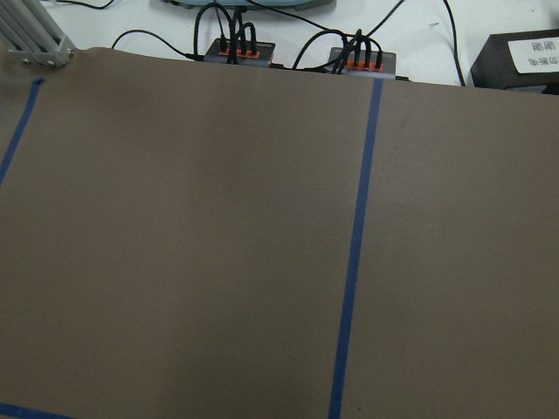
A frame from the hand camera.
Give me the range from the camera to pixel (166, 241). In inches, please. 16.2
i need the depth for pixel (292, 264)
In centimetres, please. 39.6
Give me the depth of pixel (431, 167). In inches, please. 16.5
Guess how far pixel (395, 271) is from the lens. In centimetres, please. 38.8
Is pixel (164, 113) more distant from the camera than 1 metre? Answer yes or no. No.
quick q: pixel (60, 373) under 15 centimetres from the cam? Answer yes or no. No.
